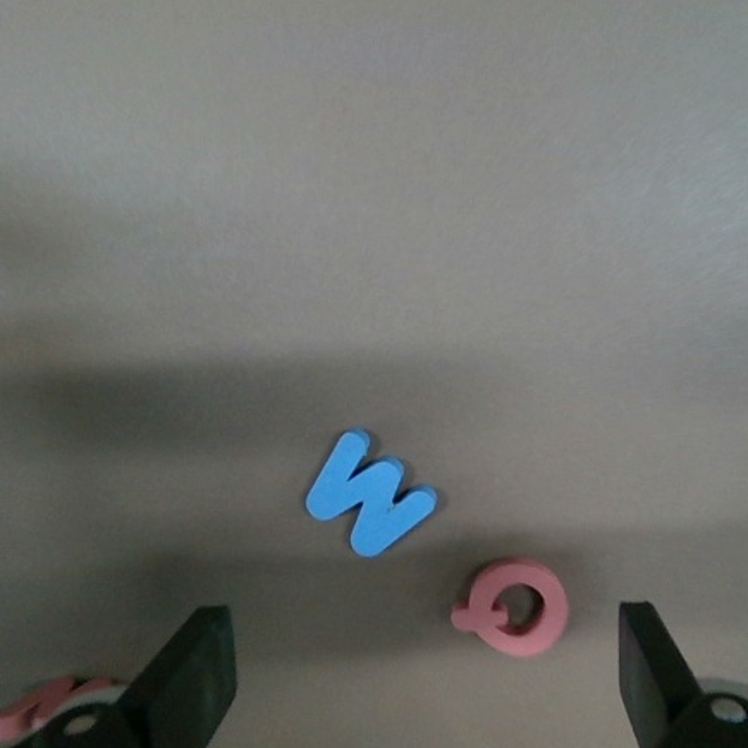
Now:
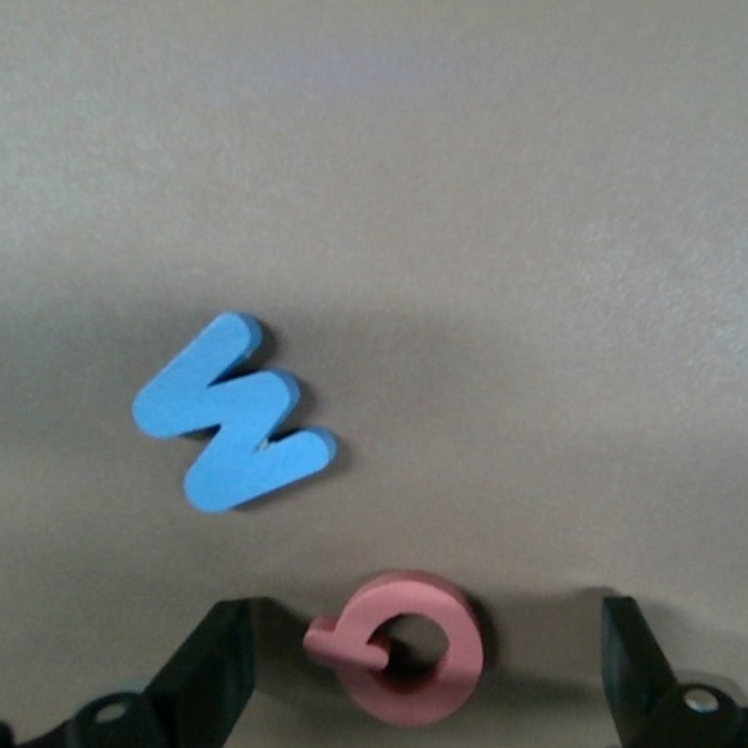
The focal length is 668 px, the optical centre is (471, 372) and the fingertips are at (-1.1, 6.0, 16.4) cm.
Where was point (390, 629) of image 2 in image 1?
[504, 596]
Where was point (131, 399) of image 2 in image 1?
[304, 501]
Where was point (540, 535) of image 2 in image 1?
[583, 513]
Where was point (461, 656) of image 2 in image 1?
[554, 606]
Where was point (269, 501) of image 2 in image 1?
[405, 539]
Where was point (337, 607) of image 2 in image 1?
[466, 592]
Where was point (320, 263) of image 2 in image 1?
[391, 383]
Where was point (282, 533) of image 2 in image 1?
[418, 556]
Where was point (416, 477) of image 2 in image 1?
[491, 498]
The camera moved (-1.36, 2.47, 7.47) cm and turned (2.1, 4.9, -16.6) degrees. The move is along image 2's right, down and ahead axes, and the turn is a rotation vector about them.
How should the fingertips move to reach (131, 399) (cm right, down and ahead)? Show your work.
Same point in image 1: (304, 501)
Lens distortion: small
Without the rotation = (304, 501) rotated by (-2.1, -4.9, 16.6) degrees = (206, 467)
Shift in x = 206 - 131 = 75 px
Pixels from centre = 206 - 471 = -265 px
Depth = (focal length * move right - pixels from centre * move ahead) / shift = (668 * (-1.36) - (-265) * 7.47) / 75 = (-908.48 - (-1979.55)) / 75 = 1071.07 / 75 = 14.3 cm
Right of the camera = (x - centre x) * depth / focal length = (131 - 471) * 14.3 / 668 = -7.3 cm
Down from the camera = (y - centre y) * depth / focal length = (399 - 372) * 14.3 / 668 = 0.6 cm
From the fingertips = (right, down, depth) - fingertips = (-7.3, 0.6, 14.3) - (-1.1, 6.0, 16.4) = (-6.2, -5.4, -2.1) cm
Between the fingers? no
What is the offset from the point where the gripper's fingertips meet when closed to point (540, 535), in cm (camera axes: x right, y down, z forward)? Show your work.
Same point in image 1: (583, 513)
Lens distortion: small
Without the rotation = (583, 513) rotated by (-2.1, -4.9, 16.6) degrees = (478, 555)
Shift in x = 478 - 540 = -62 px
Pixels from centre = 478 - 471 = 7 px
Depth = (focal length * move right - pixels from centre * move ahead) / shift = (668 * (-1.36) - 7 * 7.47) / (-62) = (-908.48 - 52.29) / (-62) = -960.77 / (-62) = 15.5 cm
Right of the camera = (x - centre x) * depth / focal length = (540 - 471) * 15.5 / 668 = 1.6 cm
Down from the camera = (y - centre y) * depth / focal length = (535 - 372) * 15.5 / 668 = 3.8 cm
From the fingertips = (right, down, depth) - fingertips = (1.6, 3.8, 15.5) - (-1.1, 6.0, 16.4) = (2.7, -2.2, -0.9) cm
Between the fingers? no
